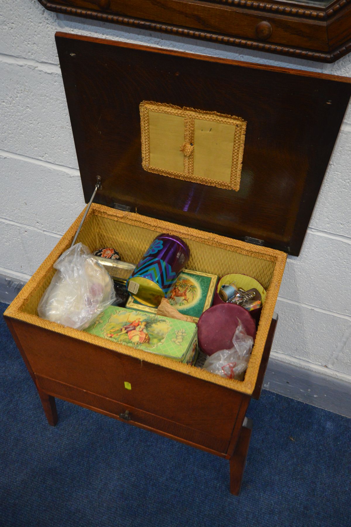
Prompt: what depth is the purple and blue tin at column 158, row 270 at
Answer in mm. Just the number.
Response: 1050

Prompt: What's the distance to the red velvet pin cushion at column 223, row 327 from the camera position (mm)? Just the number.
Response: 1026

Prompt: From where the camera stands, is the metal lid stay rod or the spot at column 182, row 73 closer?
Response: spot at column 182, row 73

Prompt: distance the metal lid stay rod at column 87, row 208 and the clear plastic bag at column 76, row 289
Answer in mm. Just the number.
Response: 178

